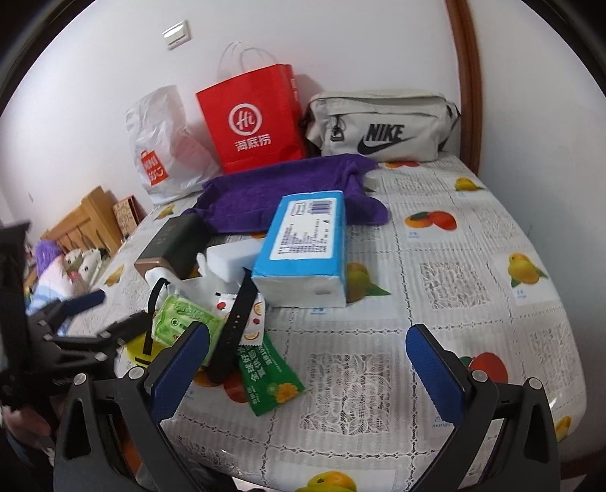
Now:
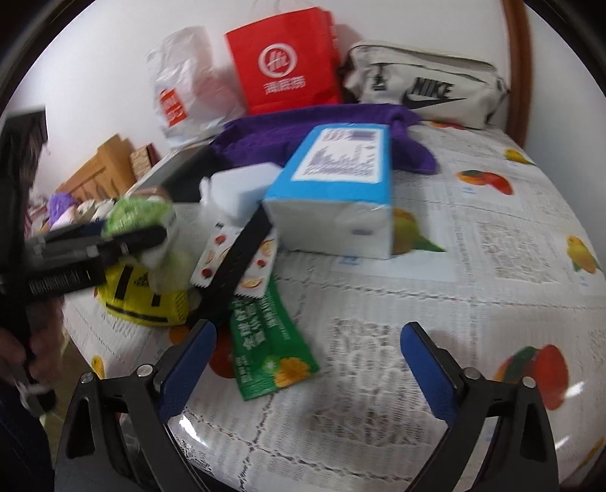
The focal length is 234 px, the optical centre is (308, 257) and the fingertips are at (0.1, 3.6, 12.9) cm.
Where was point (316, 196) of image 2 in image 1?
[288, 273]
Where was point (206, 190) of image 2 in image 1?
[203, 263]
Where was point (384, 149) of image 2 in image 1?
[337, 221]
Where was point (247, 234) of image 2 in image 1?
[240, 300]
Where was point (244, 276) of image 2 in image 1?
[245, 331]
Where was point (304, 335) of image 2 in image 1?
[292, 367]
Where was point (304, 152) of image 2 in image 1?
[277, 230]
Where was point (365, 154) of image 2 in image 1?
[323, 229]
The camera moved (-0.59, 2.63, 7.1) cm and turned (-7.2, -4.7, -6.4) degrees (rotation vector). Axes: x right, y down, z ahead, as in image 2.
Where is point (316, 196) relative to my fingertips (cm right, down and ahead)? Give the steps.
Same point in image 1: (288, 273)
Lens distortion: small
Without the rotation = (288, 273) rotated by (7.2, 4.7, 6.4) degrees = (307, 242)
Parallax in y = 242 - 196 = 46 px
Pixels from centre = 242 - 257 = -15 px
Depth = (focal length * move down - pixels from centre * move ahead) / parallax = (234 * 2.63 - (-15) * 7.1) / 46 = (615.42 - (-106.5)) / 46 = 721.92 / 46 = 15.7 cm
Right of the camera = (x - centre x) * depth / focal length = (316 - 308) * 15.7 / 234 = 0.5 cm
Down from the camera = (y - centre y) * depth / focal length = (196 - 257) * 15.7 / 234 = -4.1 cm
Offset = (right, down, depth) - fingertips = (0.5, -4.1, 15.7) - (0.1, 3.6, 12.9) = (0.4, -7.7, 2.8) cm
Would closing now pinch that exact spot? no
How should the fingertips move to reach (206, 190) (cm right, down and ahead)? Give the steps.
Same point in image 1: (203, 263)
Lens distortion: too large to triangulate
Estimated depth ~ 21.5 cm
Right of the camera ~ -10.3 cm
Down from the camera ~ -6.9 cm
Offset = (right, down, depth) - fingertips = (-10.3, -6.9, 21.5) - (0.1, 3.6, 12.9) = (-10.4, -10.5, 8.6) cm
Would closing now pinch that exact spot? no
